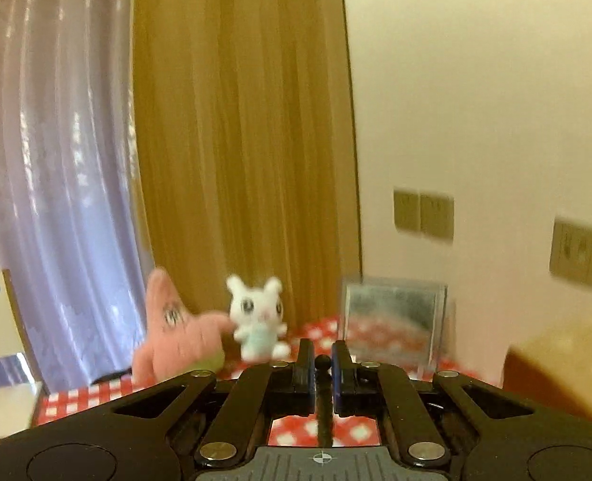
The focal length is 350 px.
Operator: So which is further, the spot at column 144, row 45 or the spot at column 509, row 414?
Robot: The spot at column 144, row 45.
Operator: From where this photo was taken, how far away is the spot at column 178, row 22?
Robot: 62.1 cm.
Operator: Tell me the distance between the camera and the spot at column 301, row 100.
Robot: 78.0 cm.
Operator: distance from camera to the spot at column 402, row 226?
Robot: 75.7 cm.
Operator: Depth of the spot at column 297, row 372 from the viewer?
Robot: 9.4 cm.
Operator: I'd like the distance from the camera to the spot at column 247, row 199.
Robot: 77.4 cm.
Operator: How far do you reckon the spot at column 297, row 372 is from the spot at column 301, row 100?
Robot: 77.5 cm.
Operator: How much is the distance from the spot at column 247, row 199 to the spot at column 144, row 45?
Robot: 41.4 cm.
